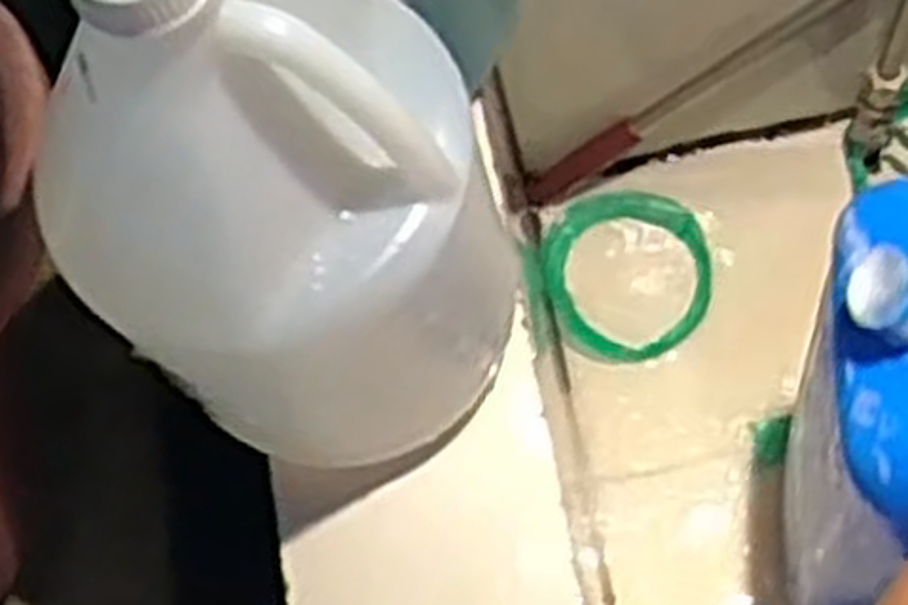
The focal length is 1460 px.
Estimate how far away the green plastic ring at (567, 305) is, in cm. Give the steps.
Edge pixels: (539, 273), (713, 273)
Real span ≈ 12.4 cm
Apparent span = 713 - 539 = 174 px
Distance = focal length · real span / apparent span = 1460 · 12.4 / 174 = 104.0 cm
